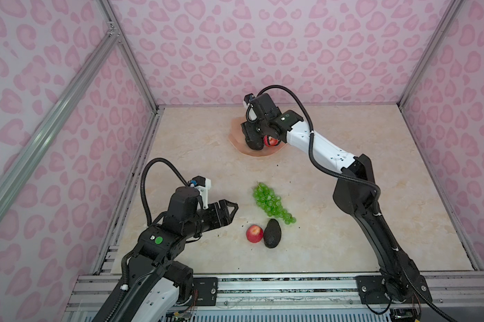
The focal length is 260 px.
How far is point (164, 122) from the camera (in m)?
1.195
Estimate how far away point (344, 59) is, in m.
1.081
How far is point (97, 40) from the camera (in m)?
0.876
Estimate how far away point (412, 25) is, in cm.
97.2
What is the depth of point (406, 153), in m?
1.053
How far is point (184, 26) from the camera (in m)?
0.972
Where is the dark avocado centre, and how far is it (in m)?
(272, 236), 0.800 m
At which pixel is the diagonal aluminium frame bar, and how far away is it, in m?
(110, 37), 0.908 m
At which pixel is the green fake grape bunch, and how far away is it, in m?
(264, 195), 0.907 m
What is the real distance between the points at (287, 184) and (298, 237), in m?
0.196
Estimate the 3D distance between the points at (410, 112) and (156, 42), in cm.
116.1
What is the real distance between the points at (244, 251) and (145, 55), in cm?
84.2
